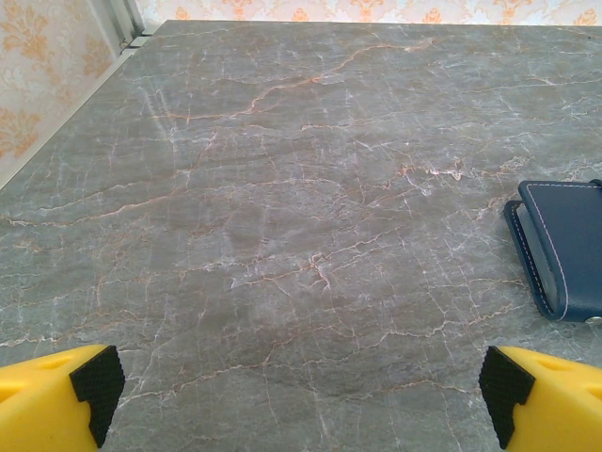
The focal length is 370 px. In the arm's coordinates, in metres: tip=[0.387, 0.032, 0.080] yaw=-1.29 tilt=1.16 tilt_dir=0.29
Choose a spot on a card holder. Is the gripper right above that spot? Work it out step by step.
Card holder: at (565, 250)
Spot straight below the gripper: (308, 428)
Gap right in the picture ≈ 0.120 m
Gap up in the picture ≈ 0.065 m
Picture right, in the arm's axes = (cos(yaw), sin(yaw)) = (cos(-1.29), sin(-1.29)) = (0.277, -0.961)
Picture up, in the arm's axes = (-sin(yaw), cos(yaw)) = (0.961, 0.277)
Move = gap right × picture right + gap up × picture up = 0.120 × (0.277, -0.961) + 0.065 × (0.961, 0.277) = (0.096, -0.097) m
Goal = tip + move = (0.387, 0.032) + (0.096, -0.097) = (0.483, -0.065) m
Distance to move = √(0.096² + (-0.097)²) = 0.136 m
Lined up (within 0.02 m)? 0.136 ≥ 0.02, so no
